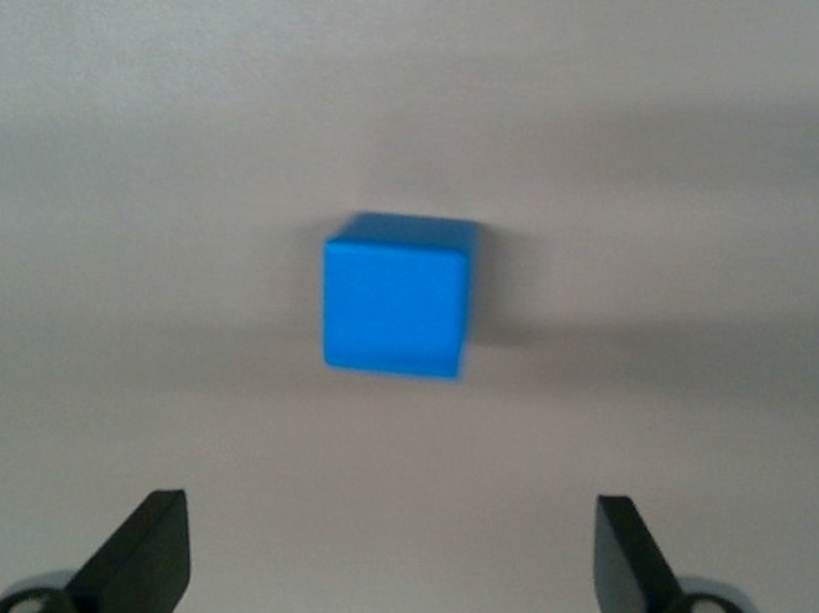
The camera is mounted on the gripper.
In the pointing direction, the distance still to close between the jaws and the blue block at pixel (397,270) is 8cm.
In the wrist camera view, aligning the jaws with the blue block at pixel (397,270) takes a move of 0cm left and 5cm up.
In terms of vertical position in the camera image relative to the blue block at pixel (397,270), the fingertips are further down.
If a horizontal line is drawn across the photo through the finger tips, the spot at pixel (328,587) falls below it.
